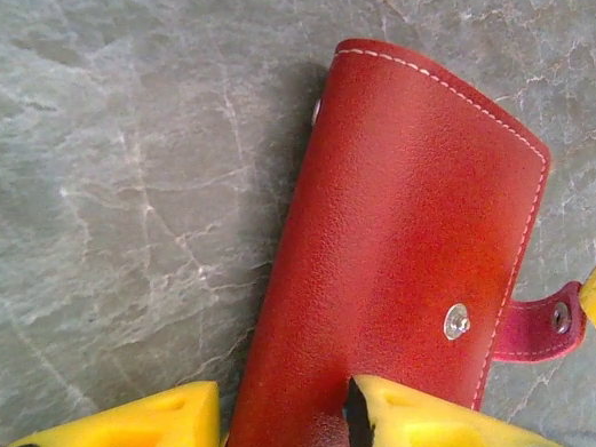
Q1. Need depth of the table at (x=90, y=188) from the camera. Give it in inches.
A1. 3.1 inches

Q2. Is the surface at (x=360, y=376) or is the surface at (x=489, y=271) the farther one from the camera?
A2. the surface at (x=489, y=271)

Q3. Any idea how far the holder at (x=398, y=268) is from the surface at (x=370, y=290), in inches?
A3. 0.3 inches

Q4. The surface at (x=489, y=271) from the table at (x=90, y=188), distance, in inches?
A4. 3.8 inches

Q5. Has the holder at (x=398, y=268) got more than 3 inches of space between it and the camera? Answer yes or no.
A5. yes

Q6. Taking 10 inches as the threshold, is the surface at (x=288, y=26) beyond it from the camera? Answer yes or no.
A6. no

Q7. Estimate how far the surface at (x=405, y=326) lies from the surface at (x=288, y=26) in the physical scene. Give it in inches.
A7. 2.8 inches

